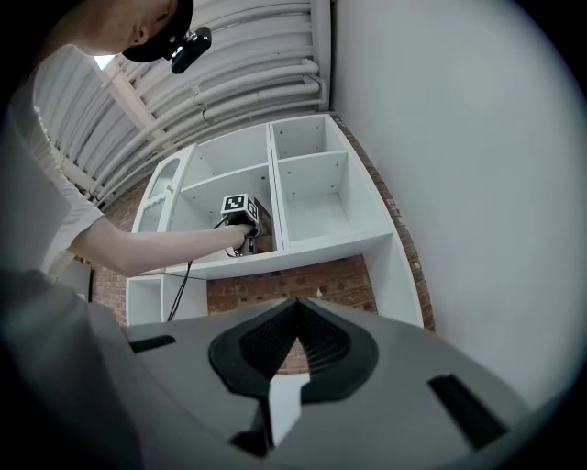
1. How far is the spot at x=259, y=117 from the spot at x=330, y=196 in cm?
The spot at x=330, y=196 lies at a distance from the spot at x=259, y=117 of about 109.8 cm.
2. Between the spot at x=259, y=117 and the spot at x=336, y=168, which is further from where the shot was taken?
Between the spot at x=336, y=168 and the spot at x=259, y=117, the object deeper in the scene is the spot at x=259, y=117.
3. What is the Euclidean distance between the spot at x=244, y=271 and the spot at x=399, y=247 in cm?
The 3D distance between the spot at x=244, y=271 and the spot at x=399, y=247 comes to 47.9 cm.
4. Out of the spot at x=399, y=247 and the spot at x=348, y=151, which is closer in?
Out of the spot at x=399, y=247 and the spot at x=348, y=151, closest to the camera is the spot at x=399, y=247.
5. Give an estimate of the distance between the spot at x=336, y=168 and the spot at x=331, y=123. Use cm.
The vector from the spot at x=336, y=168 to the spot at x=331, y=123 has a length of 24.1 cm.
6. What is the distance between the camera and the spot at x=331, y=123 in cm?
The distance from the camera to the spot at x=331, y=123 is 52.1 cm.
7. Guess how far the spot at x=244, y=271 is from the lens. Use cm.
The distance from the camera to the spot at x=244, y=271 is 45.7 cm.
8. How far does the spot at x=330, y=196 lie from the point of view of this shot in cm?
The spot at x=330, y=196 lies at roughly 65.3 cm from the camera.
